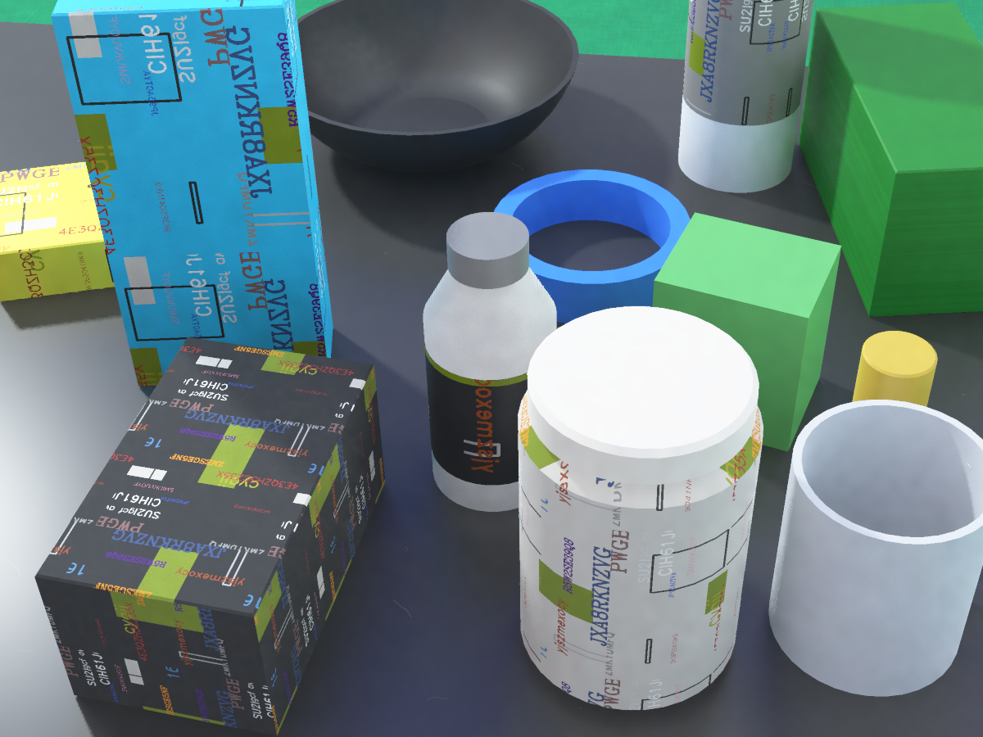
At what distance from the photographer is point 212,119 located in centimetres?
56.0

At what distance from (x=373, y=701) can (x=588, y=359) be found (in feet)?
0.494

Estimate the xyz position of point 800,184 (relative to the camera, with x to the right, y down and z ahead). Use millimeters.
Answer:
(161, -96, 758)

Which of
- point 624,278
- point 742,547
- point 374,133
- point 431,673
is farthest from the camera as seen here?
point 374,133

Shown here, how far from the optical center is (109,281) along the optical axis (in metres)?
0.699

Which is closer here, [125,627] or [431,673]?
[125,627]

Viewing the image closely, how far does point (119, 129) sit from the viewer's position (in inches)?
22.10

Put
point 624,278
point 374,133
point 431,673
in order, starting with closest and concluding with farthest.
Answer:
1. point 431,673
2. point 624,278
3. point 374,133

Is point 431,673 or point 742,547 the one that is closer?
point 742,547

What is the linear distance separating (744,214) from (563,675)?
0.317m

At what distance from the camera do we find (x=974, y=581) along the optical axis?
49.1 centimetres

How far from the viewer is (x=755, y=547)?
1.856 ft

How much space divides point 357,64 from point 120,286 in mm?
269

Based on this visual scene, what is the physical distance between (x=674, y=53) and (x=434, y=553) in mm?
1747

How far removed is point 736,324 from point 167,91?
0.780 feet

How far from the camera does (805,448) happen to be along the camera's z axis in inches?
19.76

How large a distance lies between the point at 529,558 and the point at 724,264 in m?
0.167

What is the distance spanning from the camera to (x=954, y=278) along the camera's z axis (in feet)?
2.165

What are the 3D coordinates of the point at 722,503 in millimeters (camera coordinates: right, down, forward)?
(71, 41, 446)

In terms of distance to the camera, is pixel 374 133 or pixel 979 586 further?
pixel 374 133

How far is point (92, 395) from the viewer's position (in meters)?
0.642

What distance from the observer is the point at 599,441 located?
16.97 inches

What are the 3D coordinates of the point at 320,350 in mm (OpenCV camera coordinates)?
(-75, -8, 637)
